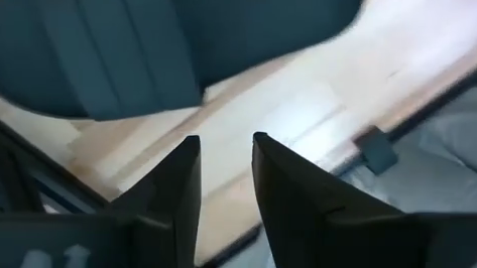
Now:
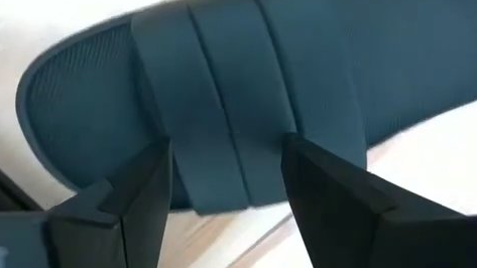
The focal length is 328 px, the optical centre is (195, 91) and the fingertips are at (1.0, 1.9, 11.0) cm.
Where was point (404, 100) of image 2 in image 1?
[255, 44]
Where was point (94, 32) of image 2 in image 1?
out of view
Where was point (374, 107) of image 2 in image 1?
[225, 51]
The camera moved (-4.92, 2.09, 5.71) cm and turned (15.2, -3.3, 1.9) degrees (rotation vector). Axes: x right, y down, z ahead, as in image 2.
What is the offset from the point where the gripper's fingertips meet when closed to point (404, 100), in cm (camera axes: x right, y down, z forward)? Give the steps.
Same point in image 1: (255, 44)
Lens distortion: small
Without the rotation = (255, 44) rotated by (-15.2, 3.3, -1.9) degrees = (274, 129)
Disparity in x = 274 − 404 = -130 px
Pixels from centre = 274 − 195 = 79 px
Depth = (focal length × move right − pixels from centre × move ahead) / disparity = (328 × (-4.92) − 79 × 5.71) / (-130) = (-1613.76 − 451.09) / (-130) = -2064.85 / (-130) = 15.9 cm
Right of the camera = (x − centre x) × depth / focal length = (404 − 195) × 15.9 / 328 = 10.1 cm
Down from the camera = (y − centre y) × depth / focal length = (100 − 91) × 15.9 / 328 = 0.4 cm
From the fingertips = (right, down, depth) − fingertips = (10.1, 0.4, 15.9) − (1.0, 1.9, 11.0) = (9.1, -1.5, 4.9) cm
Between the fingers? no
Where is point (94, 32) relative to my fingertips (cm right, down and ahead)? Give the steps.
Same point in image 1: out of view, so can't triangulate
Depth ≈ 13.1 cm
Right of the camera = (x − centre x) × depth / focal length = (94 − 195) × 13.1 / 328 = -4.0 cm
Down from the camera = (y − centre y) × depth / focal length = (32 − 91) × 13.1 / 328 = -2.4 cm
From the fingertips = (right, down, depth) − fingertips = (-4.0, -2.4, 13.1) − (1.0, 1.9, 11.0) = (-5.0, -4.3, 2.1) cm
Between the fingers? no
